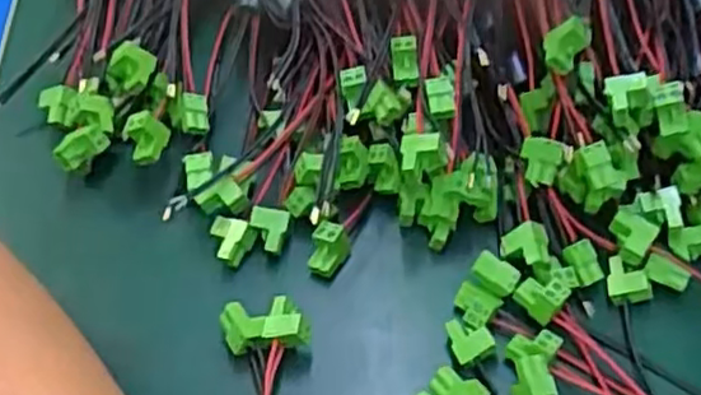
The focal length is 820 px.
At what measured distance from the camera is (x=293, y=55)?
14.37 inches

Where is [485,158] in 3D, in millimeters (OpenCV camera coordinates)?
(56, -16, 341)

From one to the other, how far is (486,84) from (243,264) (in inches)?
5.25

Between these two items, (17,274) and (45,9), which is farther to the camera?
(45,9)

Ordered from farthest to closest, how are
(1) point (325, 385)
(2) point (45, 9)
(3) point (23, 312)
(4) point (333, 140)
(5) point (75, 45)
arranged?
(2) point (45, 9) > (5) point (75, 45) > (4) point (333, 140) > (1) point (325, 385) > (3) point (23, 312)

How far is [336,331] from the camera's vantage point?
0.33m

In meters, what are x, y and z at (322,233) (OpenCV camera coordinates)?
(-0.011, 0.015, 0.338)

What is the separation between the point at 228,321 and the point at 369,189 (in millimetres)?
88

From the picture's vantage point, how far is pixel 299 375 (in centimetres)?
32.5

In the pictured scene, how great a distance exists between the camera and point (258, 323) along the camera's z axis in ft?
1.03

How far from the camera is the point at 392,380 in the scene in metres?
0.31

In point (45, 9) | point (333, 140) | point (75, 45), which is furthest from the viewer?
point (45, 9)

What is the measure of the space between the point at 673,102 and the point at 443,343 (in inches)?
5.12

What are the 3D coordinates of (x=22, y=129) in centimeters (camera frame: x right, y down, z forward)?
(-15.4, -3.2, 40.2)

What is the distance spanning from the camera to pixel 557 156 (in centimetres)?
32.5

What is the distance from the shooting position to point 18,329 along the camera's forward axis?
0.844ft

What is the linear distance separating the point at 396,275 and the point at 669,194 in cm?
11.9

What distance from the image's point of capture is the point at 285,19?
0.38m

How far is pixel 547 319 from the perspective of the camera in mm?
315

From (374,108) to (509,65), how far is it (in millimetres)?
75

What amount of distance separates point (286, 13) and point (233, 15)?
0.04 meters

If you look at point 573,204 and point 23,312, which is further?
point 573,204
